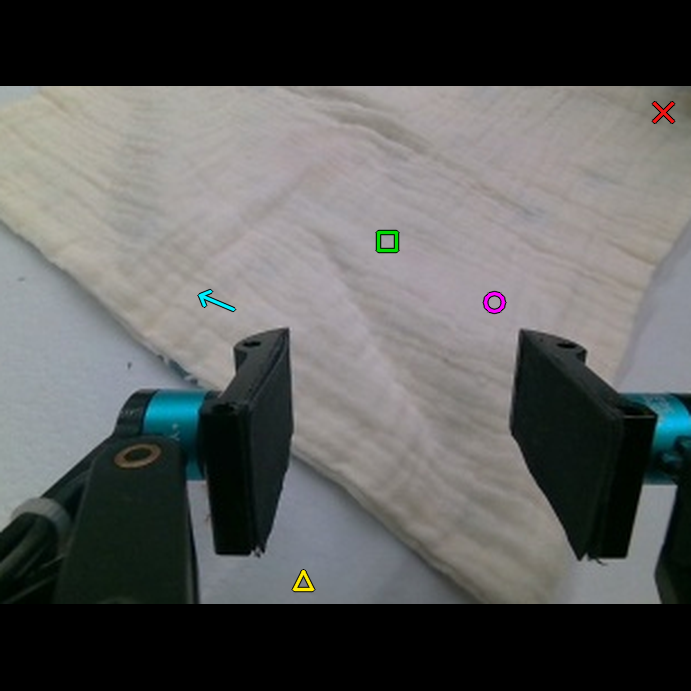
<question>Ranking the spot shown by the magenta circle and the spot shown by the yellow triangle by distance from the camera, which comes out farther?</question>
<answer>spot shown by the magenta circle</answer>
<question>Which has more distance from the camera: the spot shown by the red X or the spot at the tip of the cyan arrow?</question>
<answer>spot shown by the red X</answer>
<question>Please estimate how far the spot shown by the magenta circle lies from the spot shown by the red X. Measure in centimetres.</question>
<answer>19.1</answer>
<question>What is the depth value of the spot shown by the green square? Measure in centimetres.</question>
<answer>19.5</answer>
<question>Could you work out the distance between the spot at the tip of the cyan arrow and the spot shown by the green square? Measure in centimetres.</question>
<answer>7.5</answer>
